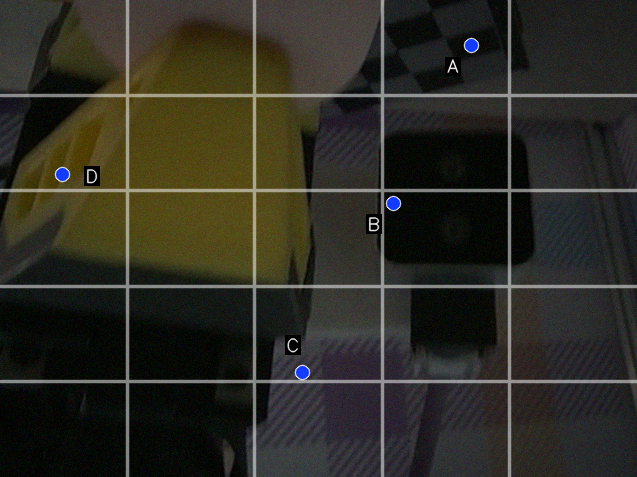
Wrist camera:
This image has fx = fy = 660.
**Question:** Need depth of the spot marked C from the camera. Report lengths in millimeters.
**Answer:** 688 mm

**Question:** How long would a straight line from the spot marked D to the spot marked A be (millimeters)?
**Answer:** 478 mm

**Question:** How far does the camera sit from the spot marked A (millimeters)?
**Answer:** 525 mm

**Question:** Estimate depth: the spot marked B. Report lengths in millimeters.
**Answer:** 170 mm

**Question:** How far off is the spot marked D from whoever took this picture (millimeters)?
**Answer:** 101 mm

